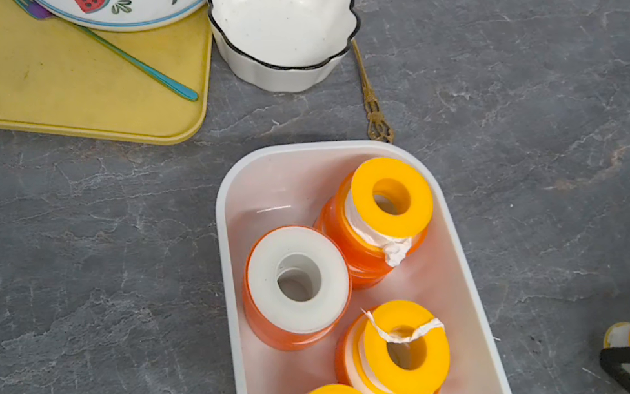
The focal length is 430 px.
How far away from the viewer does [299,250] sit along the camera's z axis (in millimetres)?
289

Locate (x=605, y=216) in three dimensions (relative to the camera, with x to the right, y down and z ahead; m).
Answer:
(0.274, 0.019, 0.439)

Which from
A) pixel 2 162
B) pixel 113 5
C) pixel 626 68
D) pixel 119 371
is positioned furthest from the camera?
pixel 626 68

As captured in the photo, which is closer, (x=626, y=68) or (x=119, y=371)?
(x=119, y=371)

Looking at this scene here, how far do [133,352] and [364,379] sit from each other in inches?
6.24

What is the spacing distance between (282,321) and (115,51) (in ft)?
0.920

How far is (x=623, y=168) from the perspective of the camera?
0.475 metres

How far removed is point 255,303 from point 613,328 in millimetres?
309

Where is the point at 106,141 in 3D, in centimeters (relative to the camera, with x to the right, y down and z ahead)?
(-17.5, -4.2, 35.1)

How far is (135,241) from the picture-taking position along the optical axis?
0.320 meters

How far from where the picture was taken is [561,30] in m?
0.554

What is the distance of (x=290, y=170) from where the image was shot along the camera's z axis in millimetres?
325

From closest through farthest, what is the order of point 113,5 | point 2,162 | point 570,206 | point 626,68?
point 2,162 < point 113,5 < point 570,206 < point 626,68

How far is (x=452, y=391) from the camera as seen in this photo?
30.6cm

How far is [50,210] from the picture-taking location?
315mm

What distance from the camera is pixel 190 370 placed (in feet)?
0.950

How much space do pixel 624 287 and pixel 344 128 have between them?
28.2 cm

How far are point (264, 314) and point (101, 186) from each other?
0.173 metres

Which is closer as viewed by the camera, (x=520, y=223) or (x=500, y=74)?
(x=520, y=223)

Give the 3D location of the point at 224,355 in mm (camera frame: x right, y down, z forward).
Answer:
(-66, 107, 300)

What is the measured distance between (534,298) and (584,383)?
6.9 cm

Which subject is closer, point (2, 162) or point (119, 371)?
point (119, 371)

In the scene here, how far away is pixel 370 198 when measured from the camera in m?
0.295
